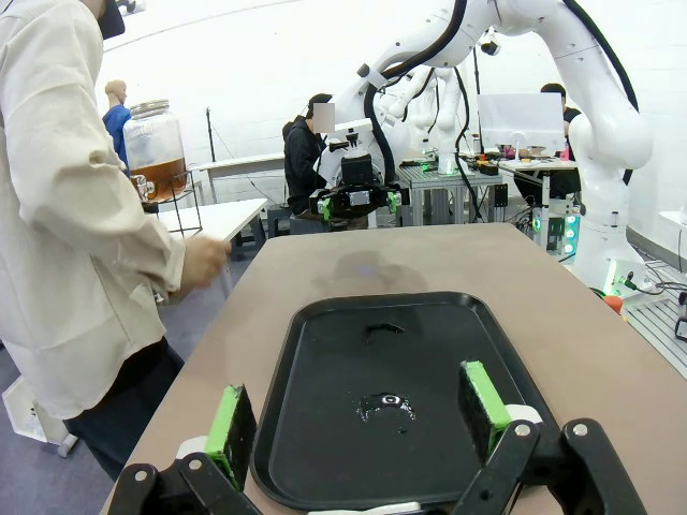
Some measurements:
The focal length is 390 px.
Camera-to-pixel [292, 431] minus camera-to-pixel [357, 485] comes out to 6 centimeters.
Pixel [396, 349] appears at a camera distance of 46 centimeters.
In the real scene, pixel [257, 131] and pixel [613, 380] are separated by 403 centimeters, point to point.
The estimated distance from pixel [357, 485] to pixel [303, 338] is 24 centimeters.
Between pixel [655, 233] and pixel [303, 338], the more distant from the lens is pixel [655, 233].
